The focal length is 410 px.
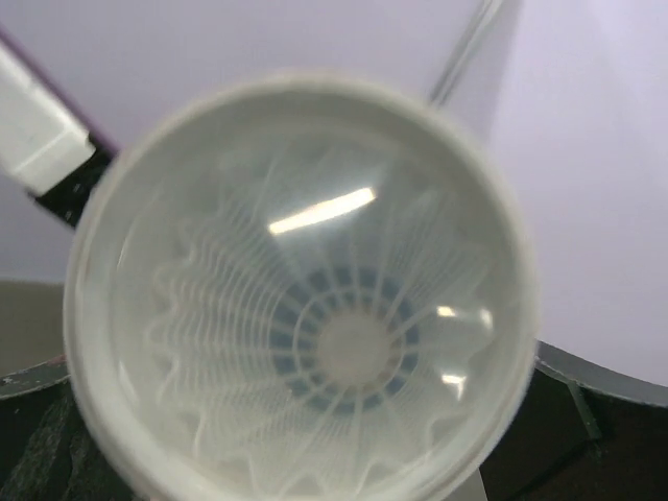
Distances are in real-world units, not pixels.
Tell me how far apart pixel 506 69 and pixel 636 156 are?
22.3cm

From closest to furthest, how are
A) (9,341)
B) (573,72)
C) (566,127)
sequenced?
(9,341) < (573,72) < (566,127)

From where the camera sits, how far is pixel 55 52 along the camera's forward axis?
49.6 cm

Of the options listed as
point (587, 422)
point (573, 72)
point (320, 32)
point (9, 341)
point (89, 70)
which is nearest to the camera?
point (587, 422)

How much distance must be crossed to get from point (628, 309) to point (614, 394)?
687mm

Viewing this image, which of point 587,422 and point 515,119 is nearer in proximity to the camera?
point 587,422

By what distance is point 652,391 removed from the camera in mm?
74

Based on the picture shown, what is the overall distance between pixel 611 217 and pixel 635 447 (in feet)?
2.347

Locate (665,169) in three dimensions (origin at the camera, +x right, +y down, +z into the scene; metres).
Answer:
(0.452, -0.115, 0.551)

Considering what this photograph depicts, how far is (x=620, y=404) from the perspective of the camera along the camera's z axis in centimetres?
6.4

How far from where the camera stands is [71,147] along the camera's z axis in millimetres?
261

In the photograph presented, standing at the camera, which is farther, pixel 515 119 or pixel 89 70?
pixel 515 119

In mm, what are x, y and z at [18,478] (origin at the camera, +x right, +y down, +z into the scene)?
(-50, 35, 64)

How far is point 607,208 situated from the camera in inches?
25.27

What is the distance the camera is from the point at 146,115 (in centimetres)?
59.1

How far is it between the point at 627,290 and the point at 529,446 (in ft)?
2.218

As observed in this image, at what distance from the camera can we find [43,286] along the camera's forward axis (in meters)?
0.556

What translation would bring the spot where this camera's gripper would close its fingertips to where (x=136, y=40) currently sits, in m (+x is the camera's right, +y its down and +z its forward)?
(-0.257, -0.302, 0.384)

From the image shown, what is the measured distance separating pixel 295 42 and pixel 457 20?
25.7cm

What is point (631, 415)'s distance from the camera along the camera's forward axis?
0.060 meters

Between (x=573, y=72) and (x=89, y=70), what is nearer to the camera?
(x=89, y=70)

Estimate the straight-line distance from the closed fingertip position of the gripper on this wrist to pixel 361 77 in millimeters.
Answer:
701

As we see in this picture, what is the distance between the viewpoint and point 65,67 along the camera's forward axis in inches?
20.01

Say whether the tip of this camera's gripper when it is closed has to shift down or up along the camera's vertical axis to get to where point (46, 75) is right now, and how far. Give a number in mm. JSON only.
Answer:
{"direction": "up", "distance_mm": 242}

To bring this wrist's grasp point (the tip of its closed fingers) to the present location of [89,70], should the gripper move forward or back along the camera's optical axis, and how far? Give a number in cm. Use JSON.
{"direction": "forward", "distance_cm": 37.4}

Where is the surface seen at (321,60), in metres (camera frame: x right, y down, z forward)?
(-0.020, -0.330, 0.693)

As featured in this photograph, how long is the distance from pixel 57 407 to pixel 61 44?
0.583 m
